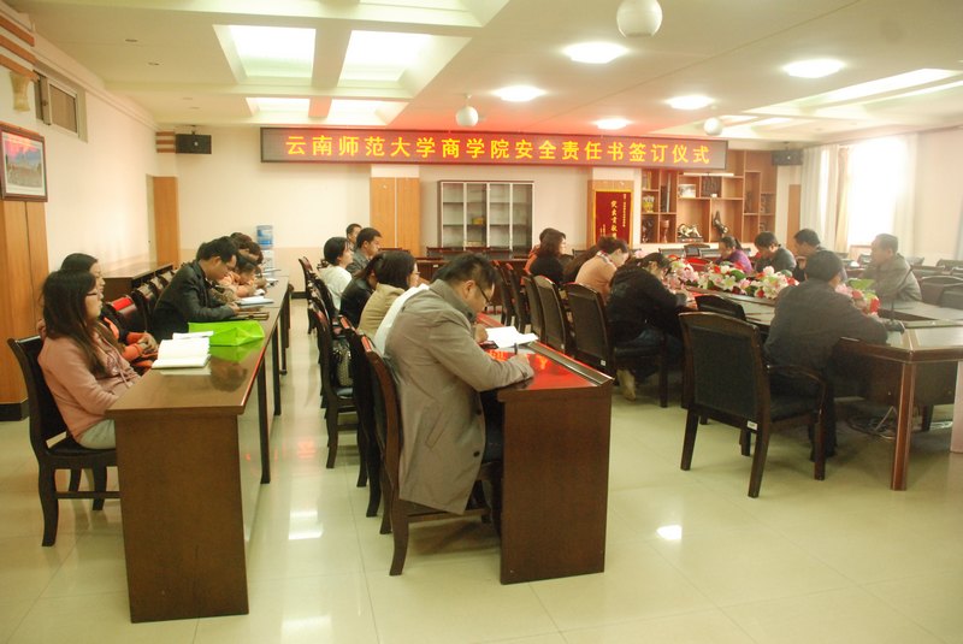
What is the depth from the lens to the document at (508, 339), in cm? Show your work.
Edges: (486, 338), (538, 338)
True span parallel to the image plane: about 27.6 cm
Span in the image = 538 - 486 = 52 px
Focal length: about 720 px
Depth = focal length * true span / span in the image = 720 * 27.6 / 52 = 382.2 cm
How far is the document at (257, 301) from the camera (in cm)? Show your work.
Edges: (237, 303), (273, 299)
True span parallel to the image plane: about 28.0 cm
Span in the image = sqrt((273 - 237)^2 + (303 - 299)^2) = 36 px
Depth = focal length * true span / span in the image = 720 * 28.0 / 36 = 560.0 cm
